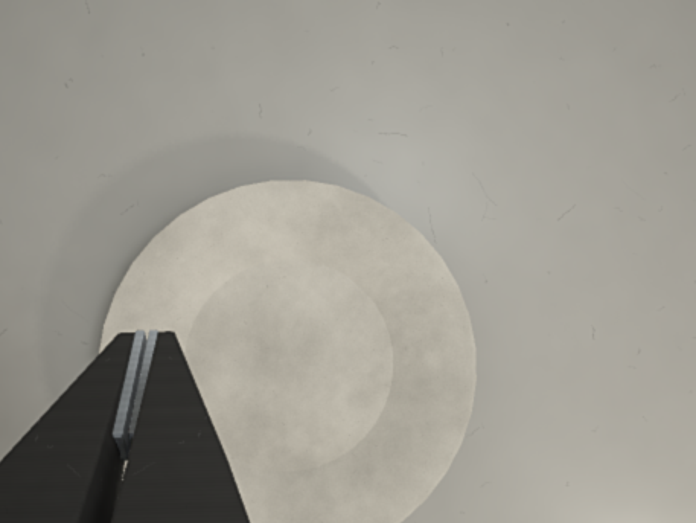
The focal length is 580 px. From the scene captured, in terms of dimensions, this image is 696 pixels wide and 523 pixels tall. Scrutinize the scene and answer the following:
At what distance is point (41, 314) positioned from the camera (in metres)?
0.375

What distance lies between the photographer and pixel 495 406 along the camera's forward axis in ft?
1.431

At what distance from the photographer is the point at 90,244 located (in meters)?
0.380

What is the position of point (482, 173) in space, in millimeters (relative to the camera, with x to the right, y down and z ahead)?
(95, -64, 431)

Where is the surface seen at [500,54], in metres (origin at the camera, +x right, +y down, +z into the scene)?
(0.109, -0.151, 0.432)

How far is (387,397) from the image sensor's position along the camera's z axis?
1.367 feet

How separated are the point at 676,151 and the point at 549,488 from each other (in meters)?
0.264

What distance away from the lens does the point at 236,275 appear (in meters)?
0.395

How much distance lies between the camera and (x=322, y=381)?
0.408m

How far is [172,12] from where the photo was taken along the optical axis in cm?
38.6

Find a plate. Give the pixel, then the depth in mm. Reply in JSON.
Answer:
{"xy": [312, 356], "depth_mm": 406}

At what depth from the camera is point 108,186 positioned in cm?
38.1
